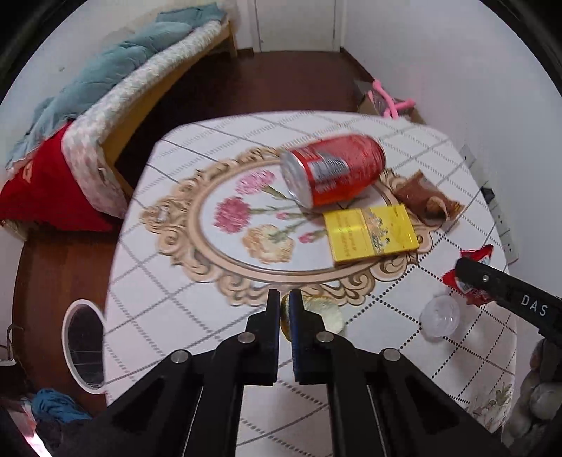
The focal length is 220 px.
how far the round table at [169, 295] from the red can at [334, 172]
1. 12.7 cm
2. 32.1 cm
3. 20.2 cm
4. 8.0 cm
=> 3
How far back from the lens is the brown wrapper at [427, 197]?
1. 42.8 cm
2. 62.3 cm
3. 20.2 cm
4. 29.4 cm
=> 3
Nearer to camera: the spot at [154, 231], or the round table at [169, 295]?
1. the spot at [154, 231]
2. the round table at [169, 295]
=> 2
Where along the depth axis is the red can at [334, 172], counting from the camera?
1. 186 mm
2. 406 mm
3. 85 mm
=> 1
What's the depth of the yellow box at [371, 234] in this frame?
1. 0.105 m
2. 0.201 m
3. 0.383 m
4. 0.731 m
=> 2
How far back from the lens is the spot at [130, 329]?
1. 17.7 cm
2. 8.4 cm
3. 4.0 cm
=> 1
